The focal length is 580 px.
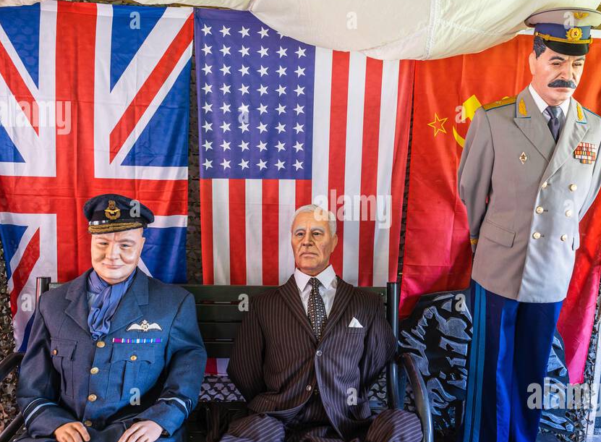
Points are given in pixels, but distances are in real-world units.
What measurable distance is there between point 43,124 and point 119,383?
1.57 metres

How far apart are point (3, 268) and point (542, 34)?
326 centimetres

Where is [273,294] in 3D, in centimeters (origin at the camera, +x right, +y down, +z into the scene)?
(-14, 39, 308)

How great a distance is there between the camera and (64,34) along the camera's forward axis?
133 inches

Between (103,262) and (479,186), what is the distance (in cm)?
194

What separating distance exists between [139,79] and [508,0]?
2053mm

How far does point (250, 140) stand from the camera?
11.4ft

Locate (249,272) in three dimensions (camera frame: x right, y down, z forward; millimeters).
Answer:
(-306, 317, 3592)

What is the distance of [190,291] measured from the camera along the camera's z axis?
3291mm

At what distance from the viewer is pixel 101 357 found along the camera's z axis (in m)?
2.78

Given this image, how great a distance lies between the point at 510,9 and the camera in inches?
115

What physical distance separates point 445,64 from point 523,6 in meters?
0.62

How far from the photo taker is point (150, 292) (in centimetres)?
296

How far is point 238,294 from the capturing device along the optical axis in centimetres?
334

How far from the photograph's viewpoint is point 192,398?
283cm

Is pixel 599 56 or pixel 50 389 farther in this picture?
pixel 599 56

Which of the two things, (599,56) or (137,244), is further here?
(599,56)

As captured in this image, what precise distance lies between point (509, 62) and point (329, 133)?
46.7 inches

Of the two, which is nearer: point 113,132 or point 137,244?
point 137,244

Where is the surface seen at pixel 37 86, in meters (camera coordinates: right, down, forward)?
(-1.45, -0.74, 3.40)

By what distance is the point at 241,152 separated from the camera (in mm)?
3486
